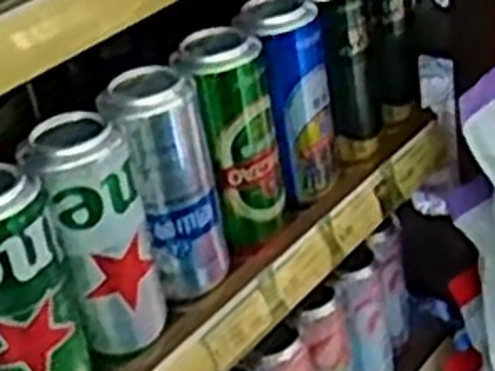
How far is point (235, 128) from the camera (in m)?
0.719
